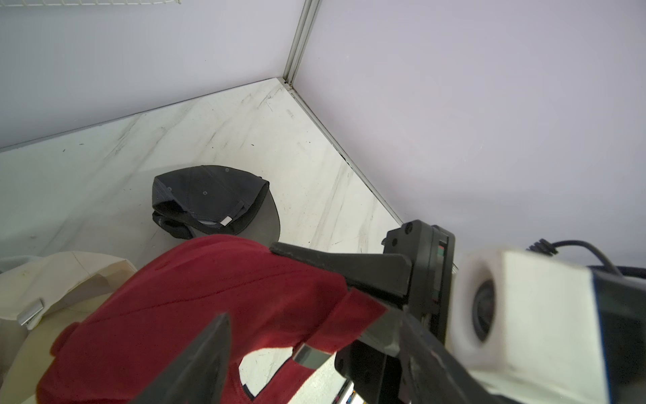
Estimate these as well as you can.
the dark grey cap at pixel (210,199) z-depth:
18.9 inches.
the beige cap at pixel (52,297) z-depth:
10.1 inches.
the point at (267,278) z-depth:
4.6 inches.
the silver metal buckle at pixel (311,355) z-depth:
4.8 inches.
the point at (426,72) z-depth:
21.5 inches.
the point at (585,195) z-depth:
18.3 inches.
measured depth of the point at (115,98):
18.9 inches.
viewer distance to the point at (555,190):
19.4 inches.
